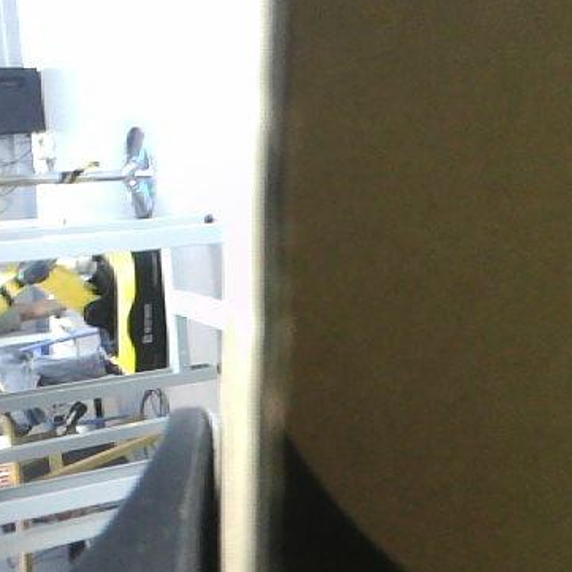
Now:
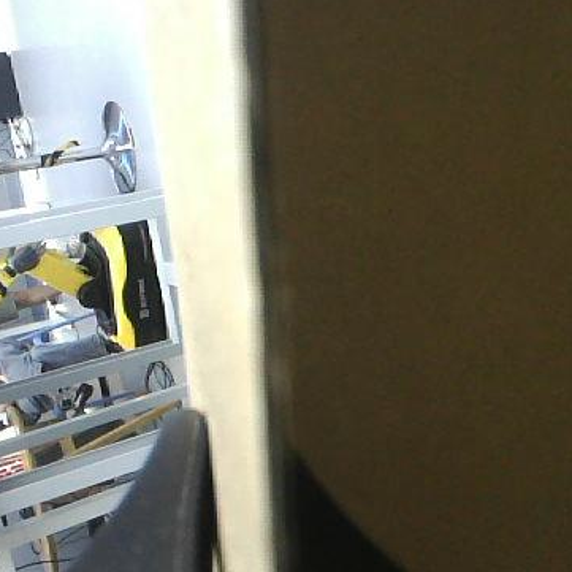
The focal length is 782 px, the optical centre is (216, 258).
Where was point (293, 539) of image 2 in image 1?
on the gripper
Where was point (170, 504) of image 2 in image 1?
on the gripper
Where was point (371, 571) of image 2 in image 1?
on the gripper
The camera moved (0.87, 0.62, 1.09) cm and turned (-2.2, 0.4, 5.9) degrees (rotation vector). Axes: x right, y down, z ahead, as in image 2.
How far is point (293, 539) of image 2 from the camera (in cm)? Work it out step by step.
Match in image 1: it moves with the camera, so can't triangulate
Depth ≈ 8.0 cm
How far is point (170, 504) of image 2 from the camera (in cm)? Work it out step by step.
Match in image 1: it moves with the camera, so can't triangulate
Depth ≈ 8.8 cm
